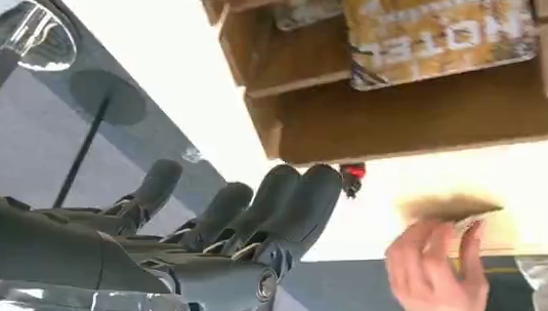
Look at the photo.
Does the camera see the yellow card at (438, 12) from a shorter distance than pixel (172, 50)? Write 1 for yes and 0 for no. 1
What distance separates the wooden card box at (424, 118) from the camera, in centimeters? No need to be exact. 16 cm
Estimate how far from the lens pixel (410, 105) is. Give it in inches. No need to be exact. 7 in
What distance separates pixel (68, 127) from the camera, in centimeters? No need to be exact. 167 cm
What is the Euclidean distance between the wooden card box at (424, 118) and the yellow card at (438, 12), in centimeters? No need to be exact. 4 cm
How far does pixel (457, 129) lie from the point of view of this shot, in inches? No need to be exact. 6 in
